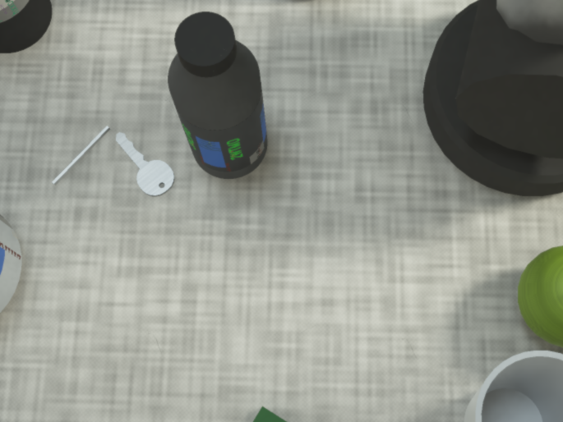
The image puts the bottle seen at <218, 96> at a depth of 43 centimetres.
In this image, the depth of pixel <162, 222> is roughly 54 centimetres.
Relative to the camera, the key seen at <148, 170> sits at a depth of 54 centimetres.
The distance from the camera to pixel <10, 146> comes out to 55 centimetres.
